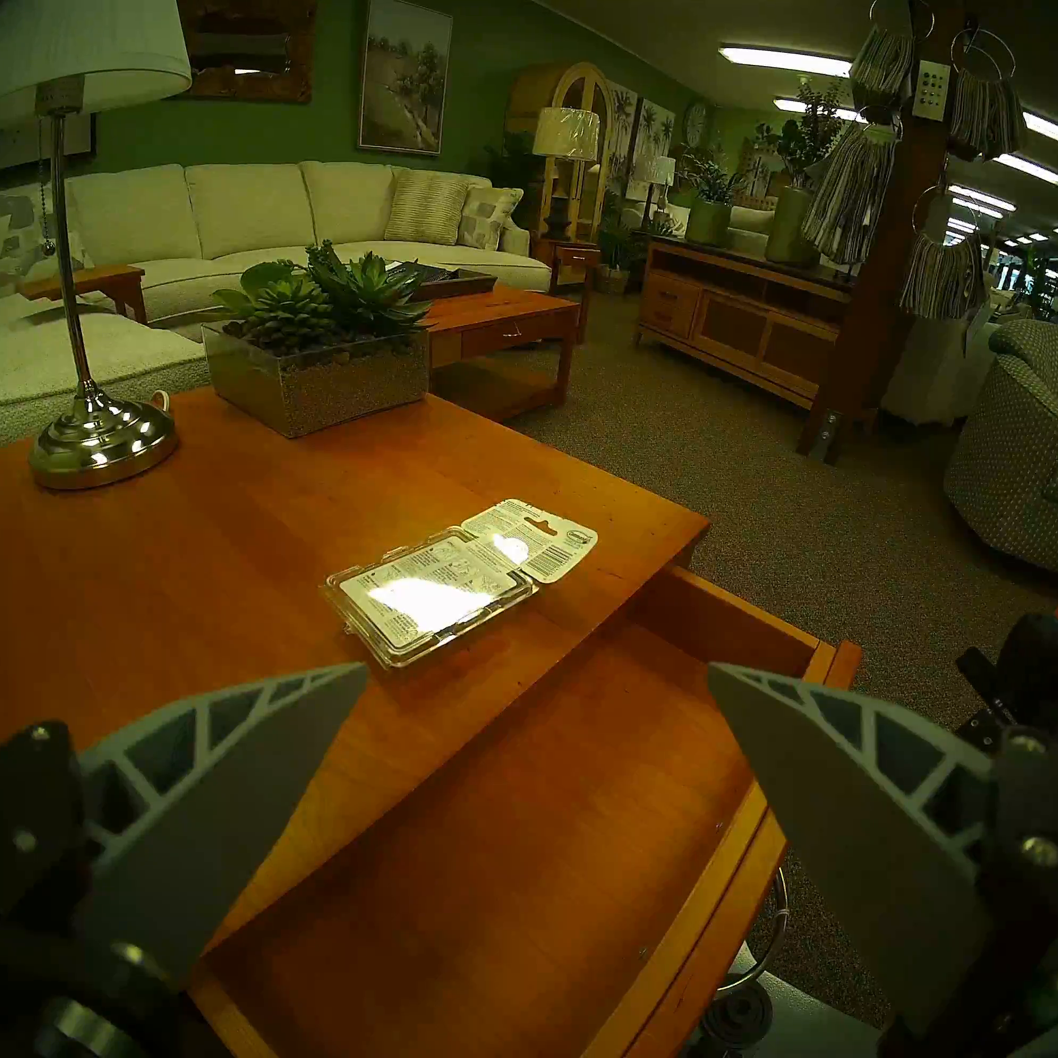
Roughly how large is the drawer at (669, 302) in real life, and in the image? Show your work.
True size ≈ 30.0 cm
Endpoints: (660, 329), (677, 280)
Size in the image = √((677 - 660)² + (329 - 280)²) = 52 px
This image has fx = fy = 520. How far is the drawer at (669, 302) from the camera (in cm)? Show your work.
Distance from the camera = focal length · true size / size in the image = 520 · 30.0 / 52 = 300.0 cm
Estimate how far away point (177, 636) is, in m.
0.305
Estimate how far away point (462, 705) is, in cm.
29.3
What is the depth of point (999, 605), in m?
1.453
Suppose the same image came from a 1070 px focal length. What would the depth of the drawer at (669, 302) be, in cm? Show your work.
Distance from the camera = focal length · true size / size in the image = 1070 · 30.0 / 52 = 617.3 cm
